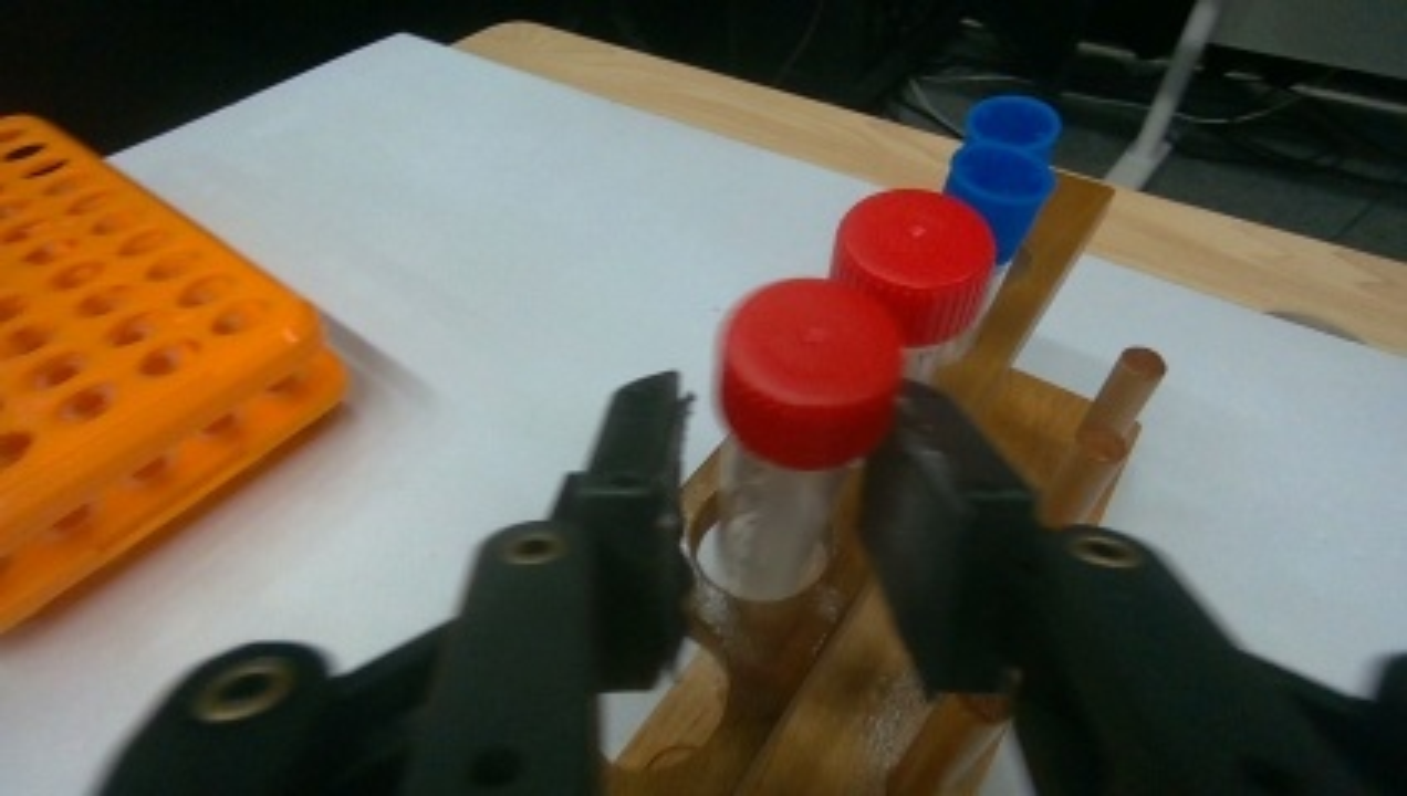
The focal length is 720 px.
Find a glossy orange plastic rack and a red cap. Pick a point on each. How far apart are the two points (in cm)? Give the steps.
Glossy orange plastic rack: pixel (167, 366), depth ≈ 21.4 cm
Red cap: pixel (808, 356), depth ≈ 6.8 cm
Gap in the image plane ≈ 17.0 cm
Depth gap = 21.4 − 6.8 = 14.6 cm
Straight-line distance = √(gap in the image plane² + depth gap²) = √(17.0² + 14.6²) = 22.4 cm
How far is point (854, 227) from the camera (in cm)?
9.7
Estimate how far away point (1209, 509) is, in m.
0.214
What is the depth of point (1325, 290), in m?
0.307
